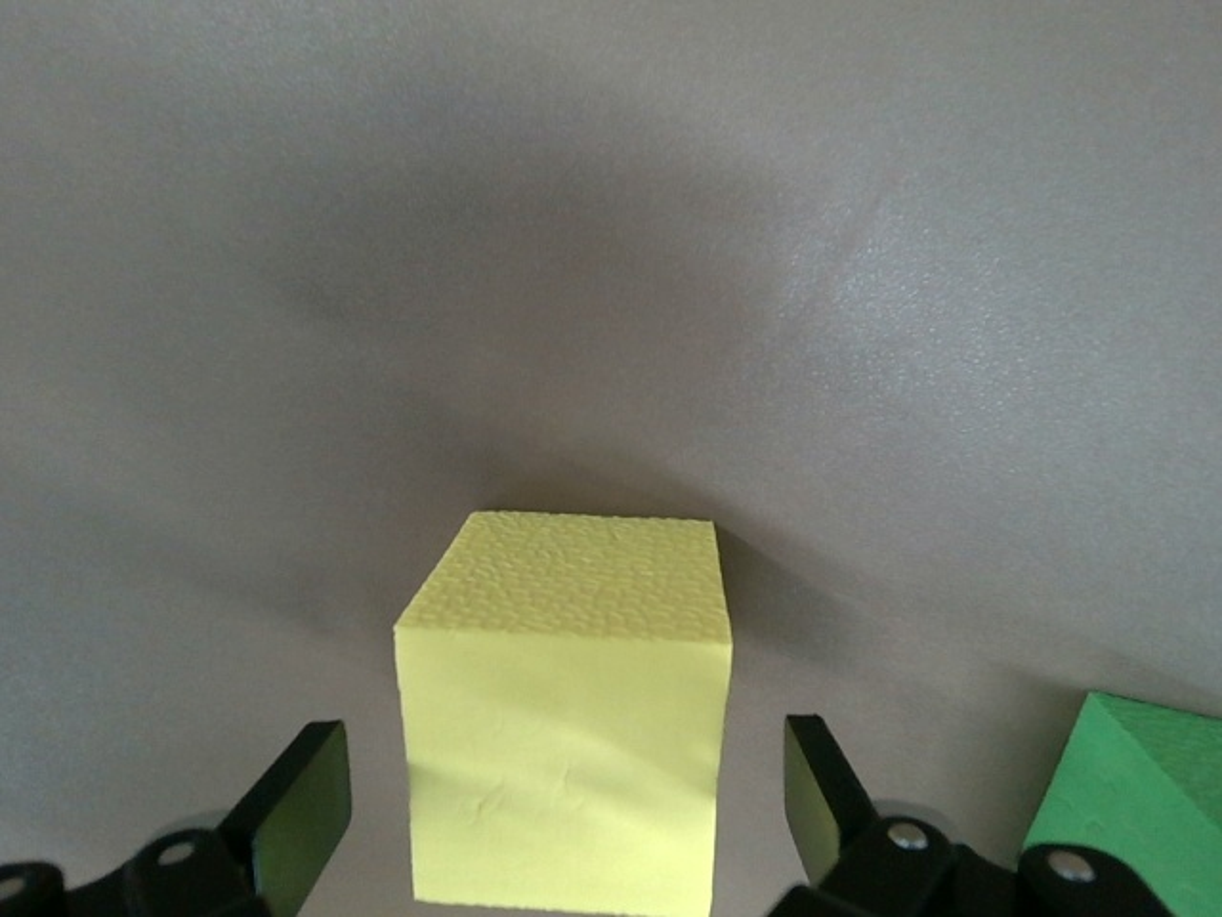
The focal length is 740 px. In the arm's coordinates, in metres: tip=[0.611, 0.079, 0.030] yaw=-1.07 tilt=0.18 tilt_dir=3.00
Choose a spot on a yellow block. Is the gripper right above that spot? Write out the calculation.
Yellow block: at (562, 644)
Going straight down, the gripper lands at: (567, 730)
Gap right in the picture ~ 0.005 m
Gap up in the picture ~ 0.036 m
Picture right, in the arm's axes = (cos(yaw), sin(yaw)) = (cos(-1.07), sin(-1.07)) = (0.480, -0.877)
Picture up, in the arm's axes = (-sin(yaw), cos(yaw)) = (0.877, 0.480)
Move = gap right * picture right + gap up * picture up = 0.005 * (0.480, -0.877) + 0.036 * (0.877, 0.480) = (0.034, 0.013) m
Target = tip + move = (0.611, 0.079) + (0.034, 0.013) = (0.645, 0.092) m
Distance to move = sqrt(0.034**2 + 0.013**2) = 0.036 m
Lined up (within 0.02 m)? 0.036 >= 0.02, so no
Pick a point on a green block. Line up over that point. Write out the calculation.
Green block: at (1135, 793)
Going straight down, the gripper lands at: (567, 730)
Gap right in the picture ~ 0.128 m
Gap up in the picture ~ -0.016 m
Picture right, in the arm's axes = (cos(yaw), sin(yaw)) = (cos(-1.07), sin(-1.07)) = (0.480, -0.877)
Picture up, in the arm's axes = (-sin(yaw), cos(yaw)) = (0.877, 0.480)
Move = gap right * picture right + gap up * picture up = 0.128 * (0.480, -0.877) + (-0.016) * (0.877, 0.480) = (0.047, -0.120) m
Target = tip + move = (0.611, 0.079) + (0.047, -0.120) = (0.658, -0.041) m
Distance to move = sqrt(0.047**2 + (-0.120)**2) = 0.129 m
Already lined up (within 0.02 m)? 0.129 >= 0.02, so no
